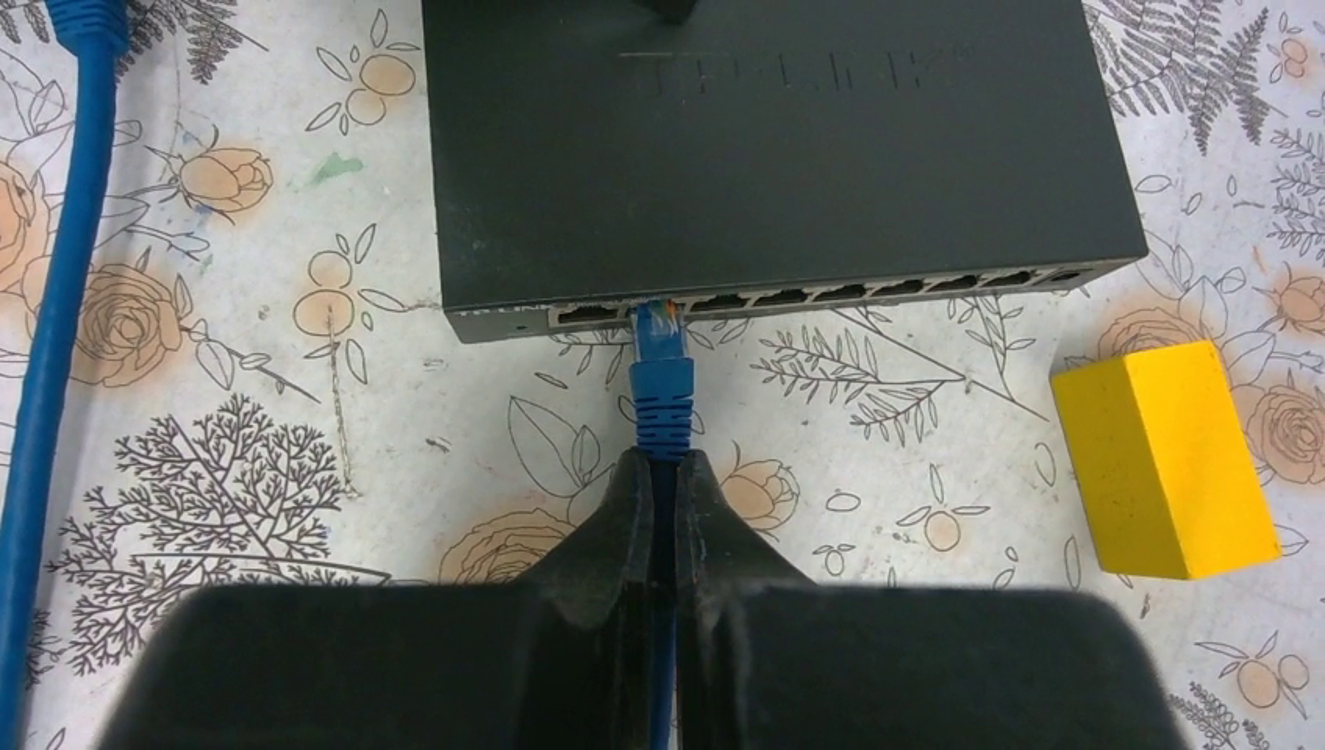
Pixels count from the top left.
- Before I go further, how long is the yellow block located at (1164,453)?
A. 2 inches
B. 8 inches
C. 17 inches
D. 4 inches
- A.
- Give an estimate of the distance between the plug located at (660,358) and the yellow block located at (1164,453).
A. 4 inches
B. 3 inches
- A.
